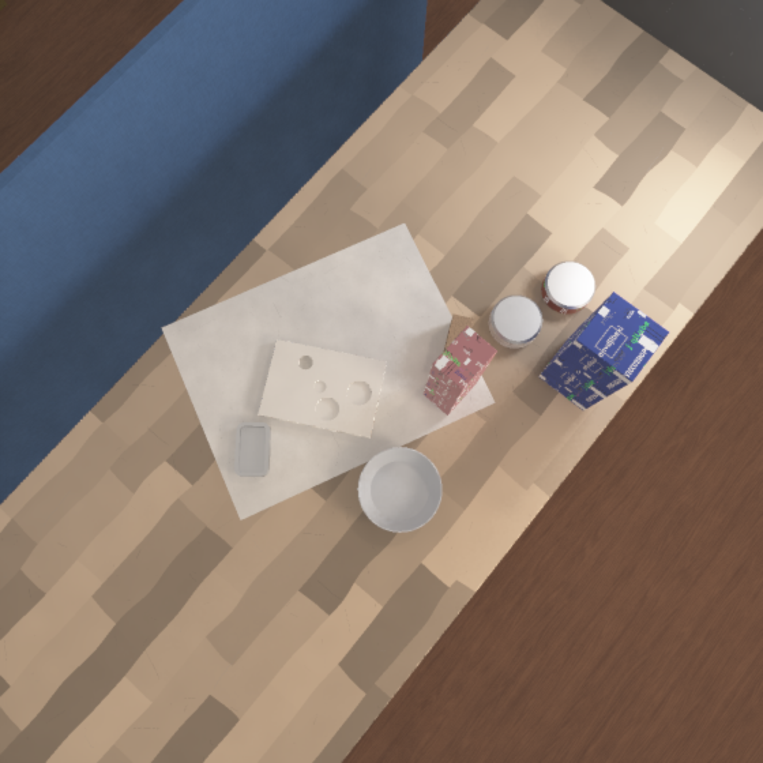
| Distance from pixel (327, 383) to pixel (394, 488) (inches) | 8 |
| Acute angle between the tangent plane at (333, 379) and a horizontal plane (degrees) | 1 |
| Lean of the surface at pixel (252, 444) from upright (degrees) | 90 |
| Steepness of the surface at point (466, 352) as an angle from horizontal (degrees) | 0 |
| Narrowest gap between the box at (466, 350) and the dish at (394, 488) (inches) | 3 |
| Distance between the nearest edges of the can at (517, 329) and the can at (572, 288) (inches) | 1 |
